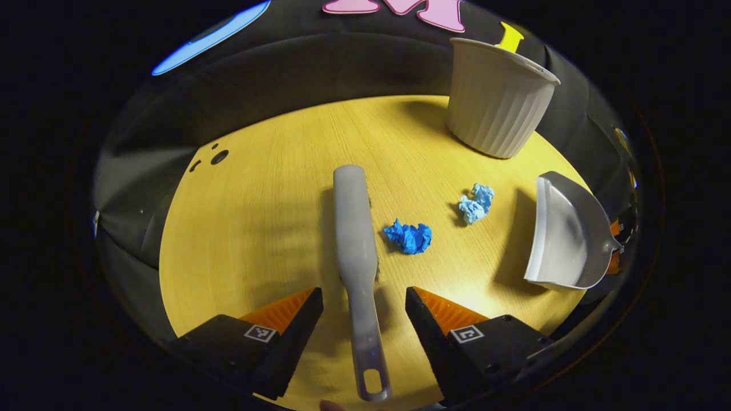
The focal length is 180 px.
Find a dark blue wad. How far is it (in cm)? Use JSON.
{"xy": [408, 237], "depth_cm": 18.2}
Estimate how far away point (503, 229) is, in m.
0.201
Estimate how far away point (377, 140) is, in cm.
31.2
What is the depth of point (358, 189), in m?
0.174
